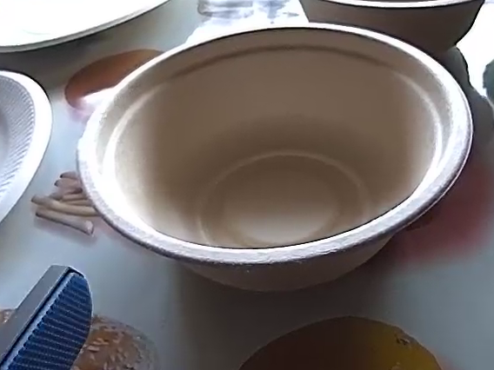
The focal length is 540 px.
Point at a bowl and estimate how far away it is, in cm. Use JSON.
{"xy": [267, 158], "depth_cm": 22.4}
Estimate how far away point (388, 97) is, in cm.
20.7
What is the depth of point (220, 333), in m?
0.159
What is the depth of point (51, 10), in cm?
36.6
